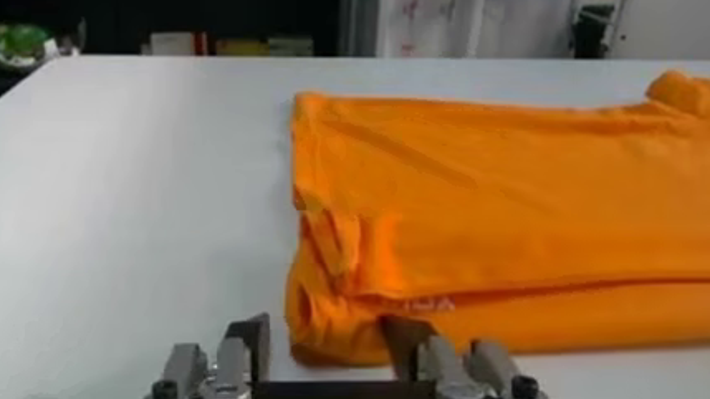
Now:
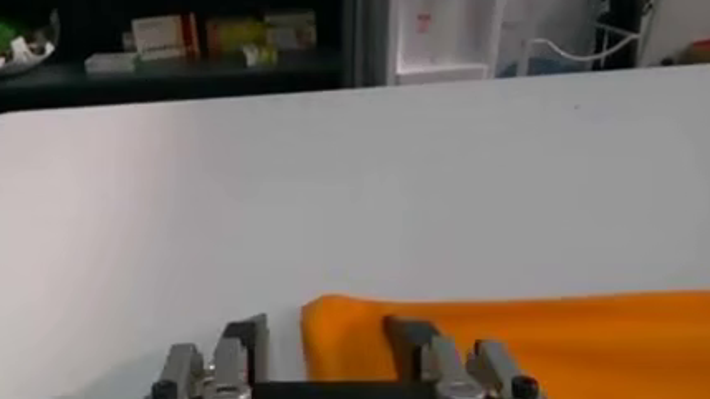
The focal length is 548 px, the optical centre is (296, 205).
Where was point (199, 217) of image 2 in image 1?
[209, 109]
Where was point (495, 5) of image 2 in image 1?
[469, 41]
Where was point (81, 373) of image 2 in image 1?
[136, 162]
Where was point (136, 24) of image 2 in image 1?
[154, 37]
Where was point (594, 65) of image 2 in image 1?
hidden
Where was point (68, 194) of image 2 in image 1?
[121, 96]
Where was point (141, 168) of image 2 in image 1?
[170, 87]
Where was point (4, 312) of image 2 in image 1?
[86, 139]
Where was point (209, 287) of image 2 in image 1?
[214, 136]
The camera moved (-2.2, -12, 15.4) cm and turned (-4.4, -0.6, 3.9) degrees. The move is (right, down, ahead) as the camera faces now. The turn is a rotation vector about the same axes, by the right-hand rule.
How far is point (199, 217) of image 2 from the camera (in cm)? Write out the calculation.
In image 1: (209, 109)
Lens distortion: small
Without the rotation = (209, 109) rotated by (4.4, 0.6, -3.9) degrees = (206, 71)
Disparity in y = 71 - 217 = -146 px
Pixels from centre = 71 - 205 = -134 px
Depth = (focal length × move down - pixels from centre × move ahead) / disparity = (548 × (-12) - (-134) × 15.4) / (-146) = (-6576 - (-2063.6)) / (-146) = -4512.4 / (-146) = 30.9 cm
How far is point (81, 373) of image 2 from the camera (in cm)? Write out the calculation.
In image 1: (136, 162)
Lens distortion: small
Without the rotation = (136, 162) rotated by (4.4, 0.6, -3.9) degrees = (137, 130)
Disparity in y = 130 - 373 = -243 px
Pixels from centre = 130 - 205 = -75 px
Depth = (focal length × move down - pixels from centre × move ahead) / disparity = (548 × (-12) - (-75) × 15.4) / (-243) = (-6576 - (-1155)) / (-243) = -5421 / (-243) = 22.3 cm
